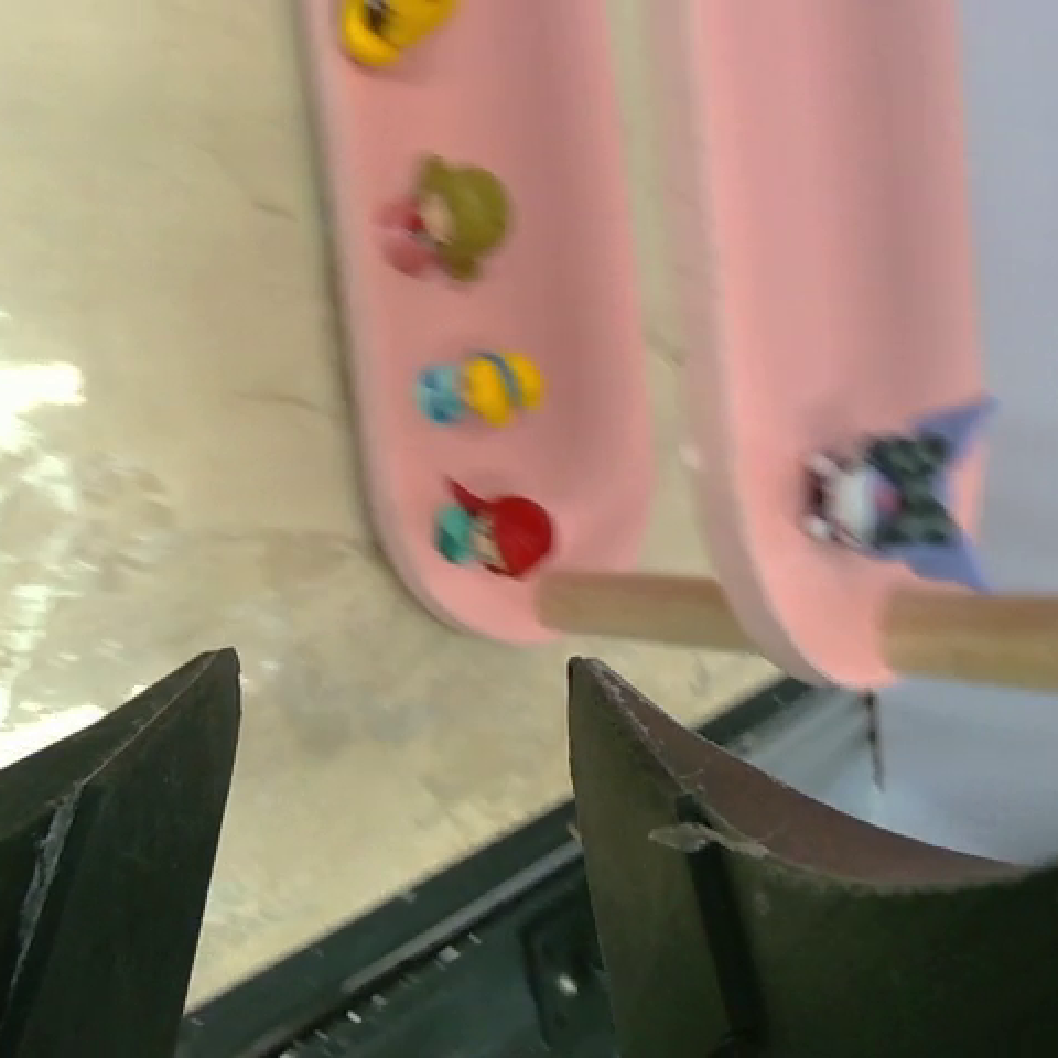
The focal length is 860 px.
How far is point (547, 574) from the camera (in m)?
0.419
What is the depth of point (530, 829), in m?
0.458
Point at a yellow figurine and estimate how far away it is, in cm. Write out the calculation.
Pixel: (494, 386)
Endpoints: (480, 351), (480, 417)
Apparent span = 417 − 351 = 66 px
Actual span ≈ 2.6 cm
Distance = focal length × actual span ÷ apparent span = 860 × 2.6 ÷ 66 = 33.9 cm
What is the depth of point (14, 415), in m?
0.297
